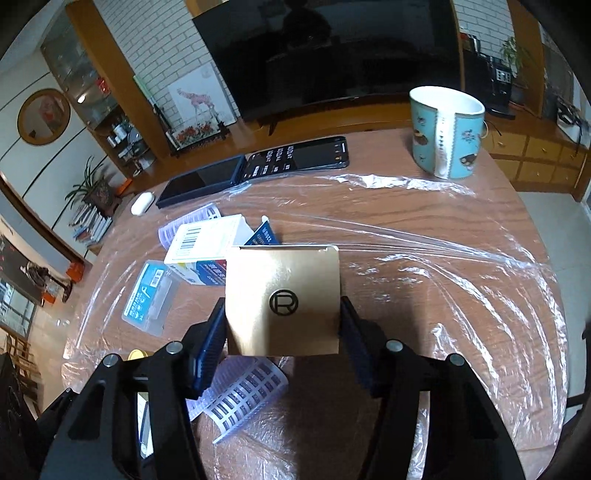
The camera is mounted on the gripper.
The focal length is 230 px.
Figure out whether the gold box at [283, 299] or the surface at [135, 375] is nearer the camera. the surface at [135, 375]
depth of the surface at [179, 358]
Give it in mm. about 69 mm
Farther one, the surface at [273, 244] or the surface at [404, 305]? the surface at [273, 244]
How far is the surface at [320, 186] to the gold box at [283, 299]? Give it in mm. about 168 mm
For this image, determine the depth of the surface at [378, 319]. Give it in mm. about 146 mm
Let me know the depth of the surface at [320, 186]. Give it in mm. about 241 mm
